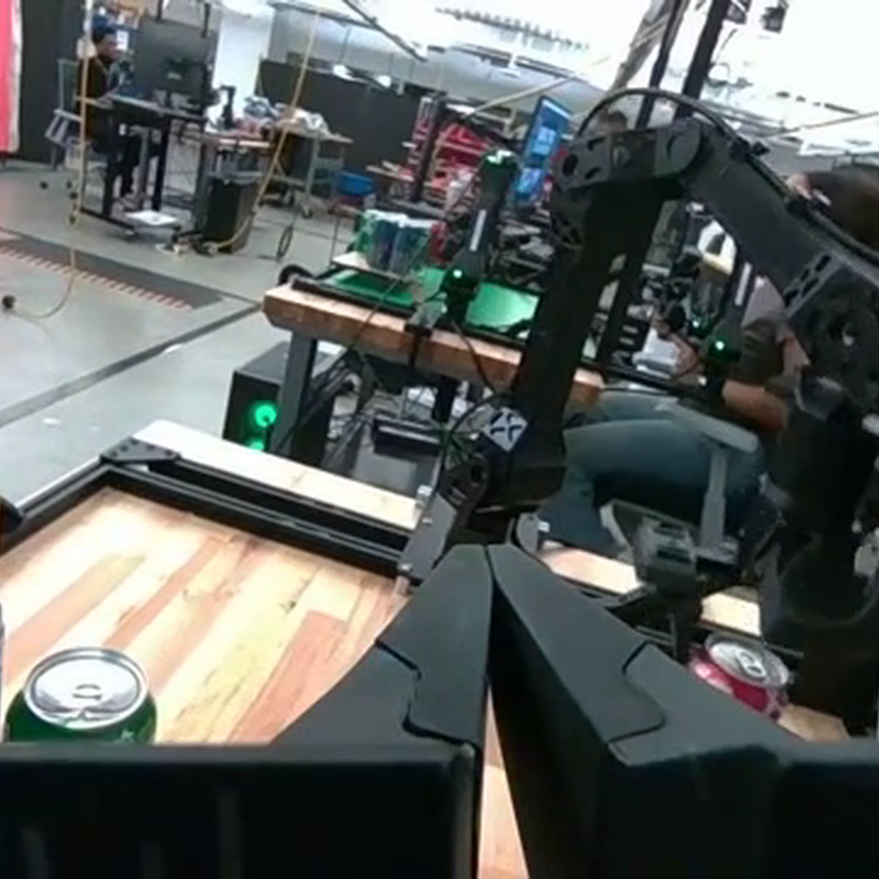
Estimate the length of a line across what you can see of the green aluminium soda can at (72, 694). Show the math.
Physical size ≈ 5.5 cm
Edge pixels: (18, 694), (150, 694)
Apparent size = 150 - 18 = 132 px
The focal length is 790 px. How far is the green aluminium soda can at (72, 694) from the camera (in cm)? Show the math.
Distance = focal length * physical size / apparent size = 790 * 5.5 / 132 = 32.9 cm
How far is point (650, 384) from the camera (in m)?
1.917
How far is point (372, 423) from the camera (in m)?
2.737
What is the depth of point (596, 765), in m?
0.060
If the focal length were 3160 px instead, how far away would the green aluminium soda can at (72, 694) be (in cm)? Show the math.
Distance = focal length * physical size / apparent size = 3160 * 5.5 / 132 = 131.7 cm
